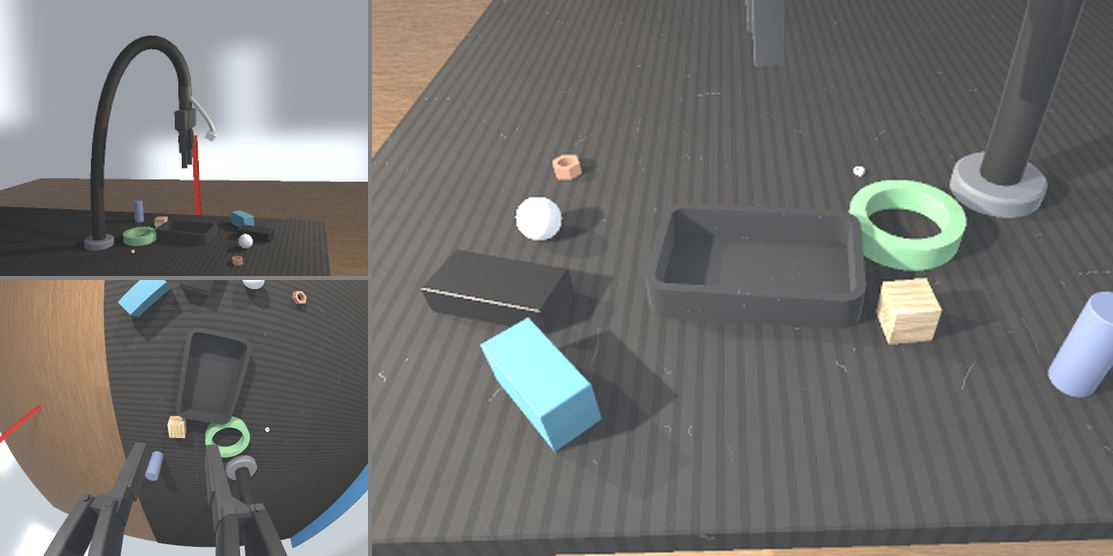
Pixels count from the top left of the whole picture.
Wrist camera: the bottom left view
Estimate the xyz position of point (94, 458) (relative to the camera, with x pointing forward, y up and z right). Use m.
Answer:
(1.685, -0.483, -1.092)

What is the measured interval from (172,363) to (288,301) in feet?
0.89

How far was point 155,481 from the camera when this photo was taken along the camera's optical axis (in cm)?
49.6

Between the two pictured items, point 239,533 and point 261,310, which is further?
point 239,533

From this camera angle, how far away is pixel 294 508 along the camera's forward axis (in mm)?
570

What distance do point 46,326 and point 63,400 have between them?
77.3 cm

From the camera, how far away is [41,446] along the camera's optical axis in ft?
5.89

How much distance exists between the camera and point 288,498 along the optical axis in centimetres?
51.7

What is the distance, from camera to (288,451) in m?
0.39

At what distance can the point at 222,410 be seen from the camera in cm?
33.7

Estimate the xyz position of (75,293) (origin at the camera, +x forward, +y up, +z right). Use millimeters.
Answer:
(782, 991, -865)

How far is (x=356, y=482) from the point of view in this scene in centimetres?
45.3

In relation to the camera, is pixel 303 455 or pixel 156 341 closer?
pixel 156 341

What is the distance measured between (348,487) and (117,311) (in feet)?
4.14

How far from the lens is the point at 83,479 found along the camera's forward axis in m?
2.02

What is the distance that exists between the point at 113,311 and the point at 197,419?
0.28 m

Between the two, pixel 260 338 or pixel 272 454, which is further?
pixel 272 454
